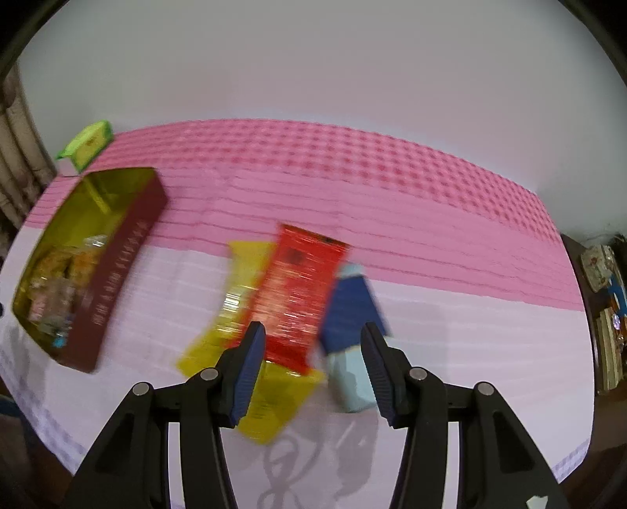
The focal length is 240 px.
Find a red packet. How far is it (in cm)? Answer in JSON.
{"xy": [301, 289], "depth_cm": 17.3}
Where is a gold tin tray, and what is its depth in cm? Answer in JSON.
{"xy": [129, 239], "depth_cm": 19.1}
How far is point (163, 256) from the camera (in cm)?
21.4
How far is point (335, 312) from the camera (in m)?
0.180
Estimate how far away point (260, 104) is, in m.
0.349
